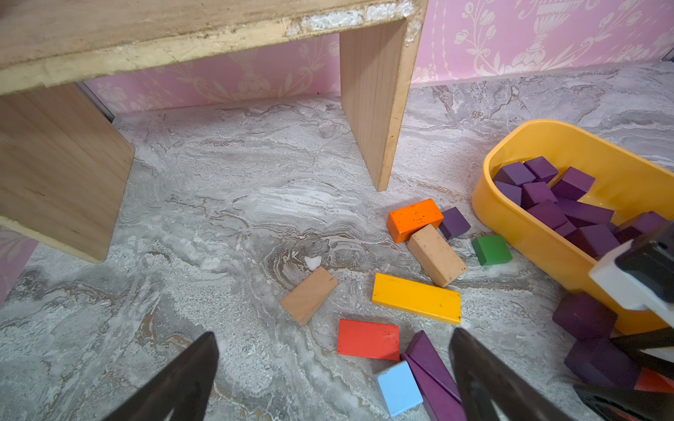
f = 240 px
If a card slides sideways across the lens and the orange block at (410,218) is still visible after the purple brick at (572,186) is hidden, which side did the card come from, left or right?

right

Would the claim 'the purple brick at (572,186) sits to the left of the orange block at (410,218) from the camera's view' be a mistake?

yes

